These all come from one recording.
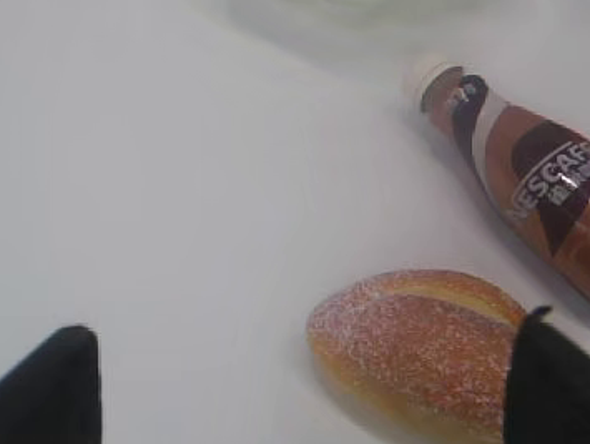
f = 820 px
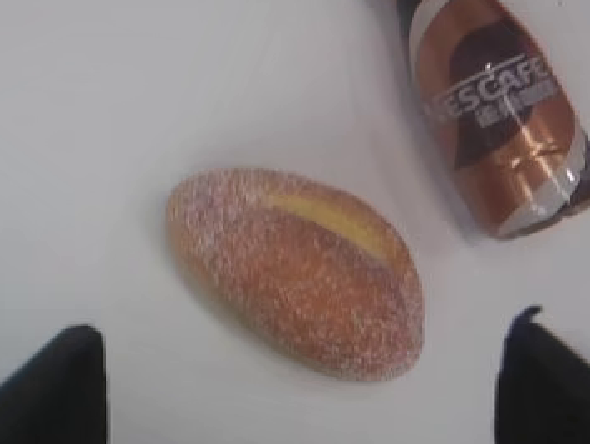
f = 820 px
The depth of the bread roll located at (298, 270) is 11.1 inches.
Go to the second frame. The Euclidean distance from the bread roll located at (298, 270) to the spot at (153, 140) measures 3.7 inches.
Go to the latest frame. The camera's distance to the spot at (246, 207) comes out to 11.6 inches.
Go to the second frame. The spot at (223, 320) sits 13.1 inches from the camera.
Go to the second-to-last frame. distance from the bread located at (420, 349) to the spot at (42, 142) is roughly 9.4 inches
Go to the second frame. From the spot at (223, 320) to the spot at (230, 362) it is 0.6 inches.
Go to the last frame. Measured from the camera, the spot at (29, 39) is 12.8 inches away.
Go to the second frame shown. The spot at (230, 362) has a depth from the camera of 13.0 inches.
